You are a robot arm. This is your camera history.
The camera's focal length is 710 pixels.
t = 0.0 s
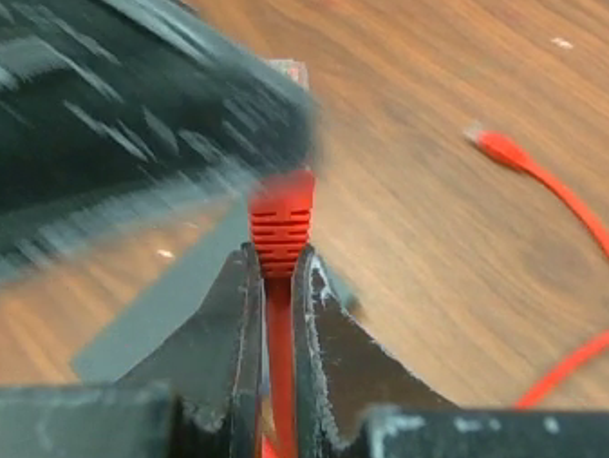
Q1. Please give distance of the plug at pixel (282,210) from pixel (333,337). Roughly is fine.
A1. About 5 cm.

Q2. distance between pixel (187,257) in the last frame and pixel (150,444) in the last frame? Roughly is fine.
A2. About 43 cm.

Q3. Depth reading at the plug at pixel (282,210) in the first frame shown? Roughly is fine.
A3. About 14 cm.

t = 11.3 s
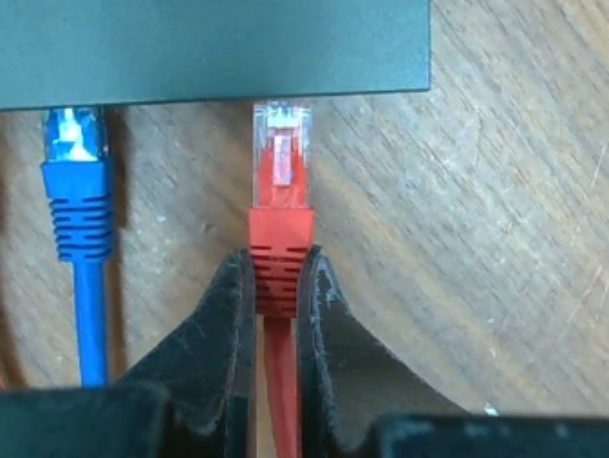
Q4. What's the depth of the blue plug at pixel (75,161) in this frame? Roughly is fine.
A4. About 14 cm.

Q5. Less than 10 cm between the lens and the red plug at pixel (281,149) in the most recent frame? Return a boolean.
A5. False

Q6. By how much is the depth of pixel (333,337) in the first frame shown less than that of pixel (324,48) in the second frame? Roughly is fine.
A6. 3 cm.

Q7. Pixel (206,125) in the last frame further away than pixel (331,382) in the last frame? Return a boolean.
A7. True

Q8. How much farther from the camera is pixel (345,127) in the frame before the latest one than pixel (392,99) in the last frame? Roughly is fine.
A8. 34 cm.

